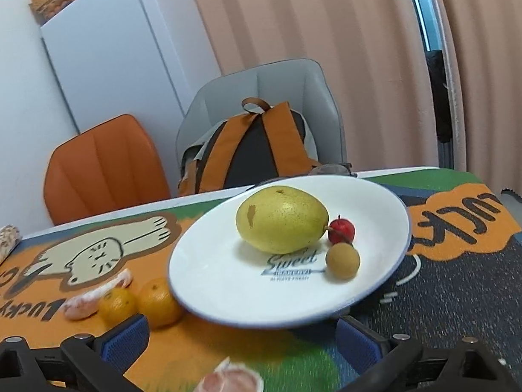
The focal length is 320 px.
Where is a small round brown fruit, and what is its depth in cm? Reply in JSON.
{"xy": [342, 260], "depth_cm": 22.9}
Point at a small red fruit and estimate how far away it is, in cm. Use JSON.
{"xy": [341, 229], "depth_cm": 26.3}
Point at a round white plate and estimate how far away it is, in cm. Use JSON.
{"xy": [223, 293], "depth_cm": 26.1}
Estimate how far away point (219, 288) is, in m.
0.27
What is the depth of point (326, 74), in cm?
123.3
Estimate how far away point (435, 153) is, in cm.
128.3
